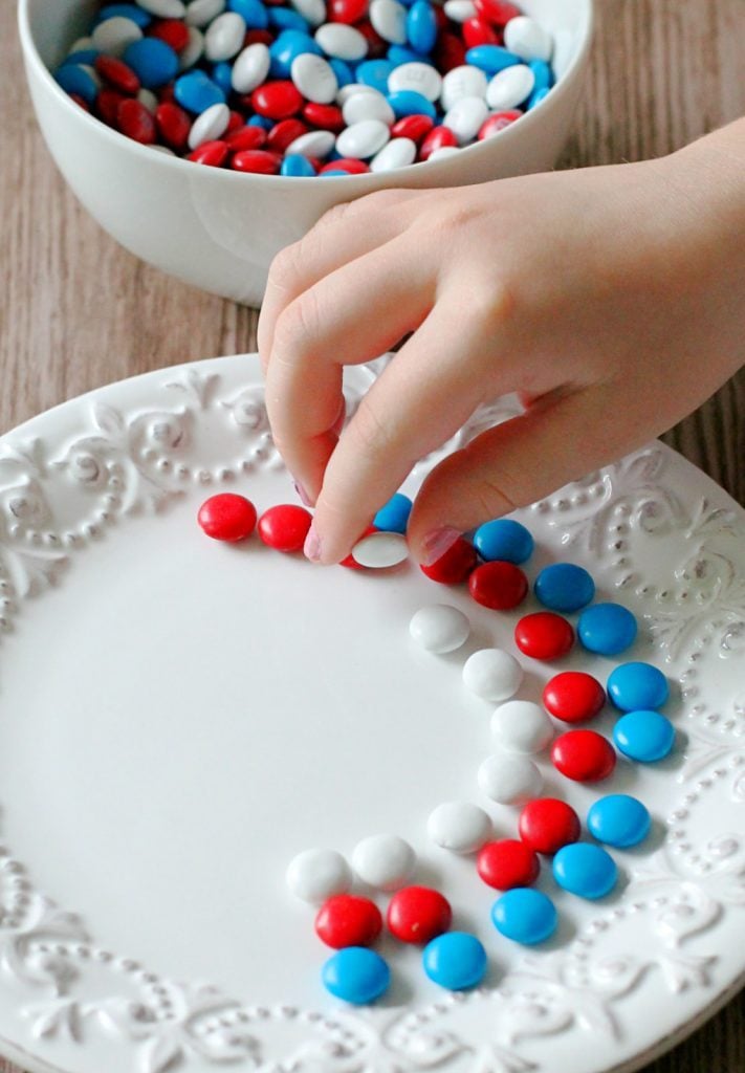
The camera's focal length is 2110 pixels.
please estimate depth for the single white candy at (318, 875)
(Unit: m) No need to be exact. Somewhere near 0.43 m.
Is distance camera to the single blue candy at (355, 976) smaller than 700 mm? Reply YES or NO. YES
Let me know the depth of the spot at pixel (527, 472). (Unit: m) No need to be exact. Its depth is about 0.46 m.
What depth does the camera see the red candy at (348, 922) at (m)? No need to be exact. Looks like 0.43 m.
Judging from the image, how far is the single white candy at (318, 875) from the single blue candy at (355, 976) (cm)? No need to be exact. roughly 3 cm
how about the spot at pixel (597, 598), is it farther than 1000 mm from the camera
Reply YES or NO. NO
